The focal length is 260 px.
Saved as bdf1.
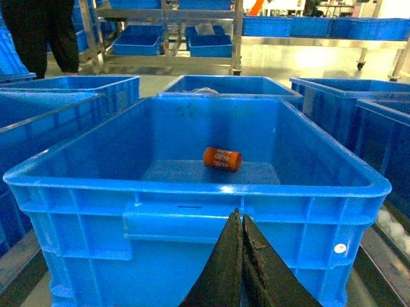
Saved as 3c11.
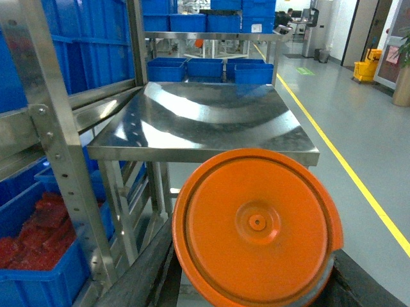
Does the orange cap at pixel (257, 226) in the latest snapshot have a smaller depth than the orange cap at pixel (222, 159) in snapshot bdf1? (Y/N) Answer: Y
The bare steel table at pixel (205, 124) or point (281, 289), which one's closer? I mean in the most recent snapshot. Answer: point (281, 289)
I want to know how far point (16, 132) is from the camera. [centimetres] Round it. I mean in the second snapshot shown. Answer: 45 centimetres
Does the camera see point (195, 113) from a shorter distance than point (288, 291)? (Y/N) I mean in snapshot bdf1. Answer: N
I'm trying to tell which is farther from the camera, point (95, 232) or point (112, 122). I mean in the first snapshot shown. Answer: point (112, 122)
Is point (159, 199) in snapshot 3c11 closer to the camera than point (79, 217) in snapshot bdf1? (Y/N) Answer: N
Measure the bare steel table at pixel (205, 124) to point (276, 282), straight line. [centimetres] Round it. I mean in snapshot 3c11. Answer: 69 centimetres
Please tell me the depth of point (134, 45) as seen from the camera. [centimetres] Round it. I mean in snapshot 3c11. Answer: 101 centimetres
